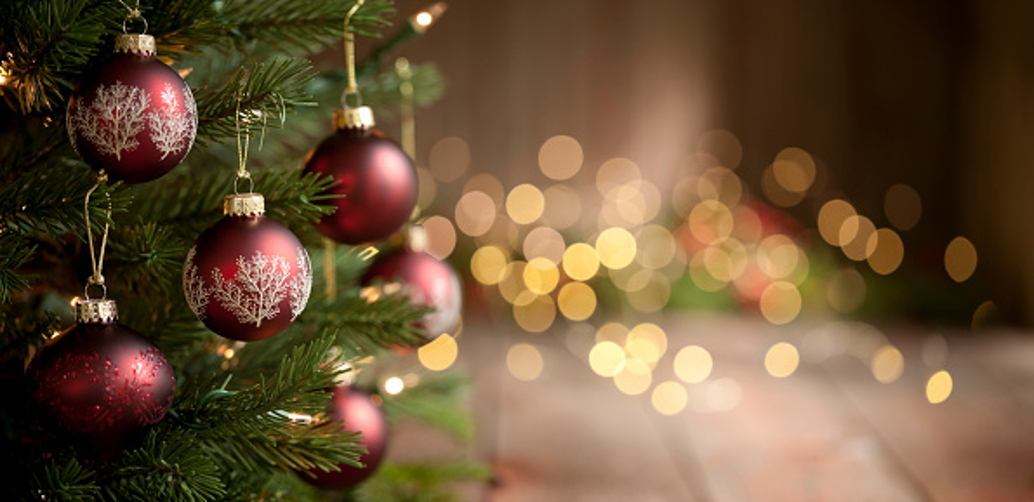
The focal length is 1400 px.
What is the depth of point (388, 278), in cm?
82.9
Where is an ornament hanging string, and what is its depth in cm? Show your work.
Location: (91, 238)
Edges: (87, 299), (101, 171)
Size in the image = sqrt((101 - 87)^2 + (299 - 171)^2) = 129 px
Real size: about 6.0 cm
Distance = focal length * real size / size in the image = 1400 * 6.0 / 129 = 65.1 cm
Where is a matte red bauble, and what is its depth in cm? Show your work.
Location: (101, 379)
Edges: (58, 336), (146, 426)
Size in the image = sqrt((146 - 58)^2 + (426 - 336)^2) = 126 px
Real size: about 5.7 cm
Distance = focal length * real size / size in the image = 1400 * 5.7 / 126 = 63.3 cm
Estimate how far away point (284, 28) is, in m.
0.725
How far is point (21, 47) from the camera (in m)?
0.637
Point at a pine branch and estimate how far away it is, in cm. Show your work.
Location: (271, 417)
Edges: (179, 421), (357, 435)
Size in the image = sqrt((357 - 179)^2 + (435 - 421)^2) = 179 px
Real size: about 8.5 cm
Distance = focal length * real size / size in the image = 1400 * 8.5 / 179 = 66.5 cm
